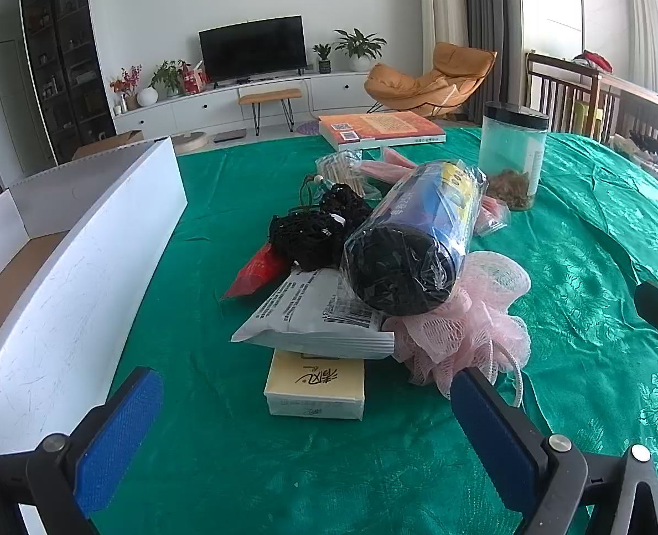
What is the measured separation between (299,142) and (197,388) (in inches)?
19.68

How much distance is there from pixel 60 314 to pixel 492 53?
2.46 meters

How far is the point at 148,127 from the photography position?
247.1 cm

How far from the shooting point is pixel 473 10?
1971 mm

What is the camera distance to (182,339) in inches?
9.45

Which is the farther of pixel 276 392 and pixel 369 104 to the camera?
pixel 369 104

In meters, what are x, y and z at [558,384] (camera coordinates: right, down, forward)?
(0.159, 0.079, 0.185)

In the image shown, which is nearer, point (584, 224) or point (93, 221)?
point (93, 221)

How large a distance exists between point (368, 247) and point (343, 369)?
0.228ft

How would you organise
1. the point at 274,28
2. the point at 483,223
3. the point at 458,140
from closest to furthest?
the point at 483,223, the point at 458,140, the point at 274,28

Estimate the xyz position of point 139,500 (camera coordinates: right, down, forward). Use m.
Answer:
(-0.105, 0.133, 0.137)

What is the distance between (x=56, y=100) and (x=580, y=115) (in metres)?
4.26

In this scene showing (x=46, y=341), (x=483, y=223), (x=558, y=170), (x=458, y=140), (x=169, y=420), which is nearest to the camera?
(x=46, y=341)

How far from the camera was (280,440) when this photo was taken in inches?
6.91

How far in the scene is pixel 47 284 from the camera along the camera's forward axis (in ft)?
0.48

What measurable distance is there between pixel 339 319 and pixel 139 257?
0.21m

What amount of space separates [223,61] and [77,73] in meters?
1.40

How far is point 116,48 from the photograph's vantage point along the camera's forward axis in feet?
6.90

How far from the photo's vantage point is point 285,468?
0.16 m

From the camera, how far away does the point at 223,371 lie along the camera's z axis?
0.22m

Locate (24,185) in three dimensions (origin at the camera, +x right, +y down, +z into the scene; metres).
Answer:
(-0.448, -0.124, 0.342)

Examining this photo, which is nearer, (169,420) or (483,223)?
(169,420)

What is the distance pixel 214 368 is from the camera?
219 mm
